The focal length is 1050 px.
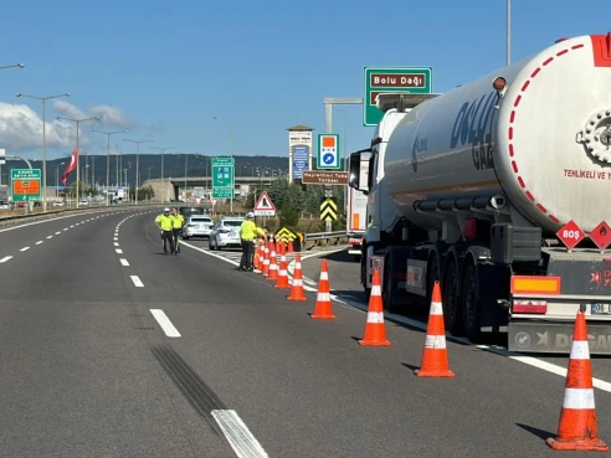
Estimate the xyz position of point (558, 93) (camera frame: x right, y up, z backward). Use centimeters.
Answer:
(271, 145, -1112)

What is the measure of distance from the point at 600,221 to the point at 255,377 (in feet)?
14.4

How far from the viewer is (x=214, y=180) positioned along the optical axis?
68.0m

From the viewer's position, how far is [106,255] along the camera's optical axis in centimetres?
3456

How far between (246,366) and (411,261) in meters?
6.76

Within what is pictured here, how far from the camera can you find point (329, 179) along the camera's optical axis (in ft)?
131

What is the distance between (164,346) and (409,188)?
19.0ft

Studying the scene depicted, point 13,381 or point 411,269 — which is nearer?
point 13,381

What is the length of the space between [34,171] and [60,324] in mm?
68469

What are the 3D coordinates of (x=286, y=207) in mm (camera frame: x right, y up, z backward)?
(-1058, 1163, -57637)

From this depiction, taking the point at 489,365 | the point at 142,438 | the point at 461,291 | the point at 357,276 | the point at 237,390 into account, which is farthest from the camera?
the point at 357,276

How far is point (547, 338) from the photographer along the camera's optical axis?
11175 mm

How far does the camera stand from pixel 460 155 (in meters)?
13.0

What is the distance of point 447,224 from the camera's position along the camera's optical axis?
14.7 m

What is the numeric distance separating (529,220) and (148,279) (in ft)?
42.9

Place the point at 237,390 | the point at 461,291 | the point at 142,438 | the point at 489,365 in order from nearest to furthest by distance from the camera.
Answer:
the point at 142,438, the point at 237,390, the point at 489,365, the point at 461,291

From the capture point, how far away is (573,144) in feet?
36.5

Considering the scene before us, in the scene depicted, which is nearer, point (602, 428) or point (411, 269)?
point (602, 428)

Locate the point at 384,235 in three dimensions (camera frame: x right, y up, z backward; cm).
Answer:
(140, -11, -1852)

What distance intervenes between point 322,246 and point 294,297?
27144 mm

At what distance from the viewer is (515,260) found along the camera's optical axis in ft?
36.7

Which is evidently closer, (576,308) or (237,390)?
(237,390)

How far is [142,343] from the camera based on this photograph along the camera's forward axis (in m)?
11.8
